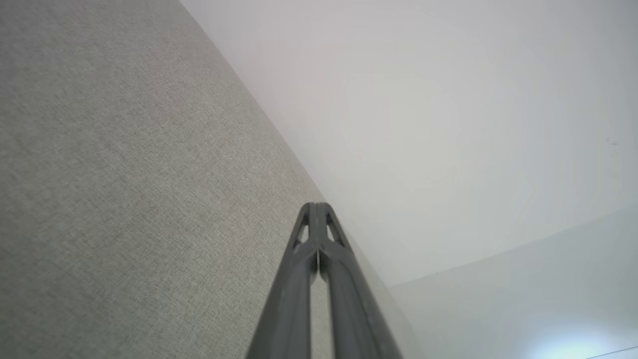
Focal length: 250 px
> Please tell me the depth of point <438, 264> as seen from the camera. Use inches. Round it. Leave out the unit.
31
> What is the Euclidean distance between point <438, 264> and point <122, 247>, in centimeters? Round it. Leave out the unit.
86
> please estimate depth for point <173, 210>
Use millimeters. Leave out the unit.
188
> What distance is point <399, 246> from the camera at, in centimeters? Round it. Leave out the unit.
78
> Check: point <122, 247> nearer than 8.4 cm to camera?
no
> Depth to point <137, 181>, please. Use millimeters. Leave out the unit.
174
